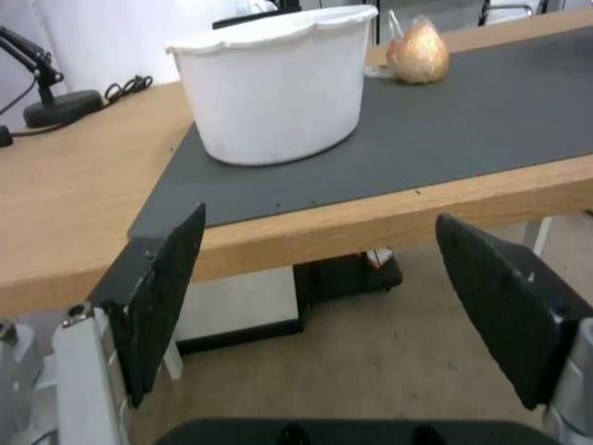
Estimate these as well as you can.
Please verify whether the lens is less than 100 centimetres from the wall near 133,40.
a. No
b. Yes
b

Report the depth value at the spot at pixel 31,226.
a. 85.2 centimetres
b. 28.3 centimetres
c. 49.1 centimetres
b

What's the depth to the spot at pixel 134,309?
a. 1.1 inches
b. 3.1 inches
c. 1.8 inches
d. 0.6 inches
b

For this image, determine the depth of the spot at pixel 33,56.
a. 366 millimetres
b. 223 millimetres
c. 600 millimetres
c

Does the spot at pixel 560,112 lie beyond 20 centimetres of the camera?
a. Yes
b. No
a

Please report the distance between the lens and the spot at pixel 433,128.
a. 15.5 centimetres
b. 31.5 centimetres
b

